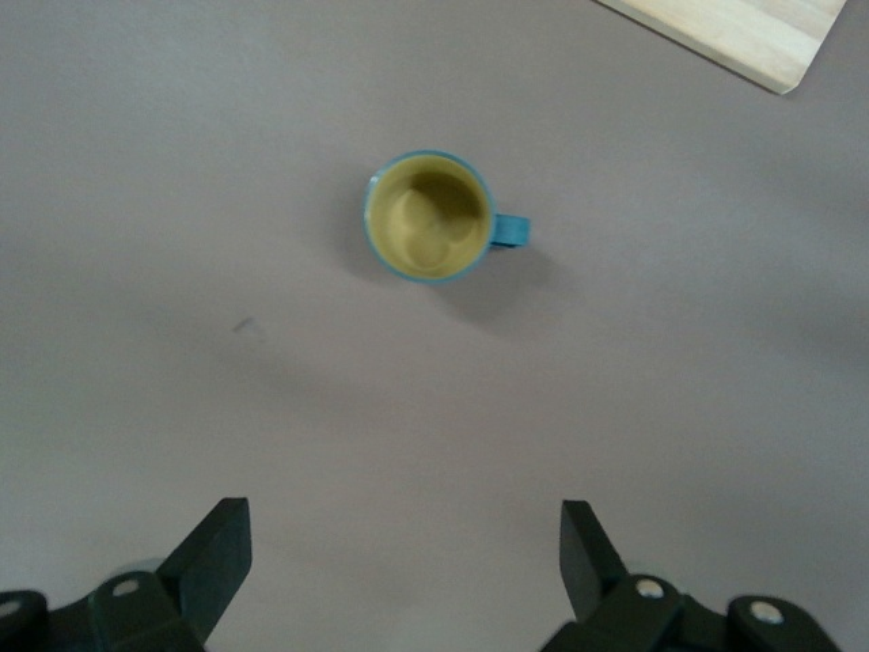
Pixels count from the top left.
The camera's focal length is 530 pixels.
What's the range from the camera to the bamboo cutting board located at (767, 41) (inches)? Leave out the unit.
15.1
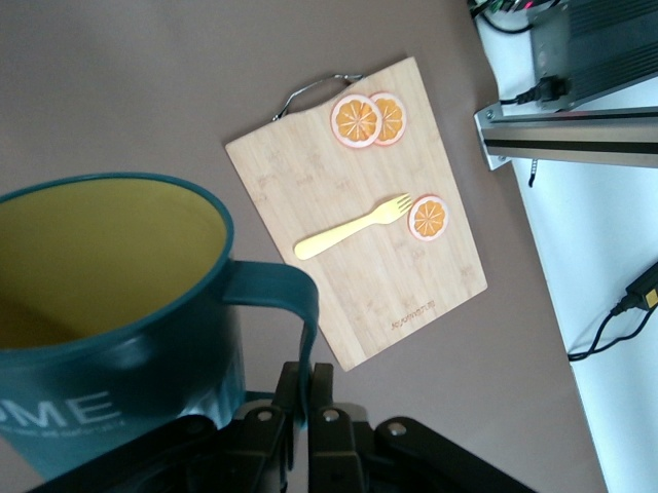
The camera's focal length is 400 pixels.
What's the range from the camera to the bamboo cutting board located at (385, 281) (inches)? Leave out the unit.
20.5
